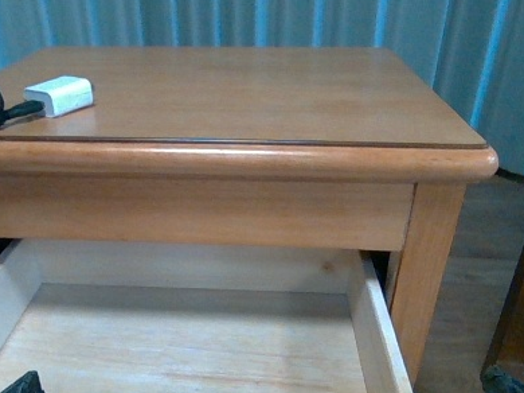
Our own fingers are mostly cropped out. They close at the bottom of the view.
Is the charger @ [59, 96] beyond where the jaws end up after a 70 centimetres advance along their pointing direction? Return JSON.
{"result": false}
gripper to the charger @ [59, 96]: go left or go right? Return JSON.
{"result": "left"}
